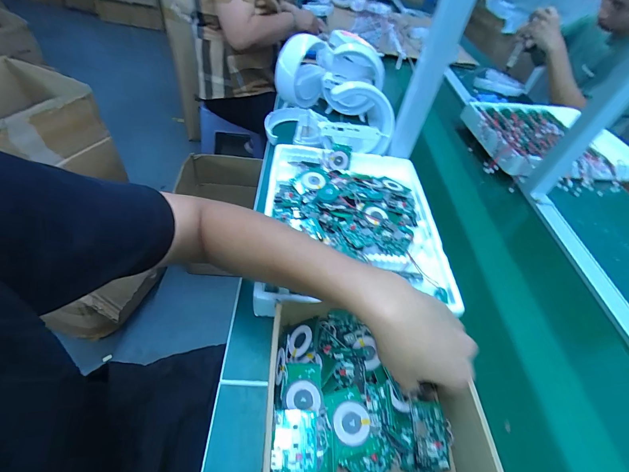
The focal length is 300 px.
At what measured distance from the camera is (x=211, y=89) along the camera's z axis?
3.906ft

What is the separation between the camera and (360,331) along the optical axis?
372 millimetres

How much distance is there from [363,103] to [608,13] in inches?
38.04

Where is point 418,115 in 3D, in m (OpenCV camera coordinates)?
(0.202, -0.234, 0.588)

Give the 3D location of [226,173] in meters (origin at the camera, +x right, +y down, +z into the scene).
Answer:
(-0.366, -0.260, 1.257)

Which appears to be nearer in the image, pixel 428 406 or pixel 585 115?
pixel 428 406

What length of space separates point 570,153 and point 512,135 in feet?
0.561

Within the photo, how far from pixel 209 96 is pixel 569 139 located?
1.172 metres

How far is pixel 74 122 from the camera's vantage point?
42.70 inches

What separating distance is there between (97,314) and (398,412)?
0.897m

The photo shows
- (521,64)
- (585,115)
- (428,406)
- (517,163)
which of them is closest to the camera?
(428,406)

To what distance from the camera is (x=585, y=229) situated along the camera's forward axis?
65.0 centimetres

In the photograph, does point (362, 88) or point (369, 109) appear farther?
point (369, 109)

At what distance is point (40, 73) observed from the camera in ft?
3.781

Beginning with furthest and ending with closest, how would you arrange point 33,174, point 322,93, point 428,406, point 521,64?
point 521,64 > point 322,93 > point 428,406 > point 33,174

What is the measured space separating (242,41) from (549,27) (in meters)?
1.083

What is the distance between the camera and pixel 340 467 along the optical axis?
0.301 meters

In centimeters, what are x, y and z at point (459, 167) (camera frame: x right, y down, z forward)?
(41.7, -19.6, 87.3)

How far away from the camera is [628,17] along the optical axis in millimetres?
995

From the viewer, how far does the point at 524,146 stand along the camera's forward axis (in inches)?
29.18

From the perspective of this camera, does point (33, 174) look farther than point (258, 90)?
No

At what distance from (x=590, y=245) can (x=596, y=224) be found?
6.3 cm

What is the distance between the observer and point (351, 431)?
312 millimetres
